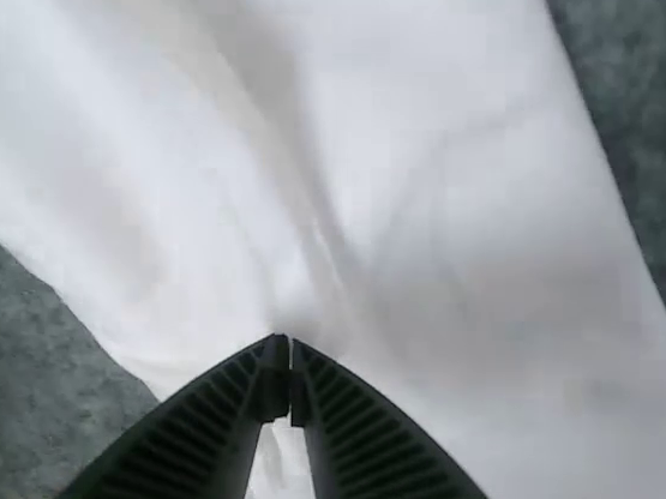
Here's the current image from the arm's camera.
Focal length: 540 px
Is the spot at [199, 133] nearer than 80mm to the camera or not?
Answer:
no
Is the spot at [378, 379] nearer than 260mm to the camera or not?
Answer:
yes
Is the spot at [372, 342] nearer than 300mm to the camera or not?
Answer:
yes
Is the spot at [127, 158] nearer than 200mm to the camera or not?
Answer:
yes
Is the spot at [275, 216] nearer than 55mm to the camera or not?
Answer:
no
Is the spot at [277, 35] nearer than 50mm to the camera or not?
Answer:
no
